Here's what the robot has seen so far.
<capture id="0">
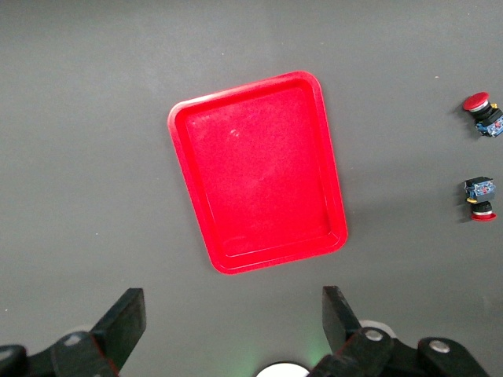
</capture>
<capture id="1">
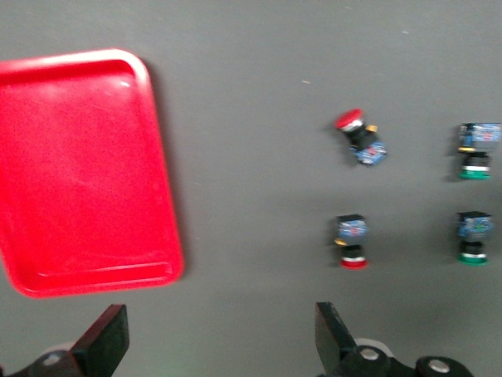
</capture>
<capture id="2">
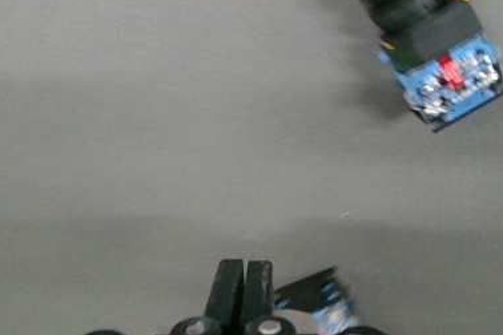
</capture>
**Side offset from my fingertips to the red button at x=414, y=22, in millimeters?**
Right by 58 mm

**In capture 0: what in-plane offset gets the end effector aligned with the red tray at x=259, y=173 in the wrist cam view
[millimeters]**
Right by 20 mm / up by 61 mm

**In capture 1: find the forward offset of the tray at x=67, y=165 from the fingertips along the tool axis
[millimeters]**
Around 309 mm

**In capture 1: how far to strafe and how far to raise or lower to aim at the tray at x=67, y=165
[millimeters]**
Left by 245 mm / up by 90 mm

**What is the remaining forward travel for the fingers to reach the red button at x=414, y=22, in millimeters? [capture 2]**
Around 23 mm

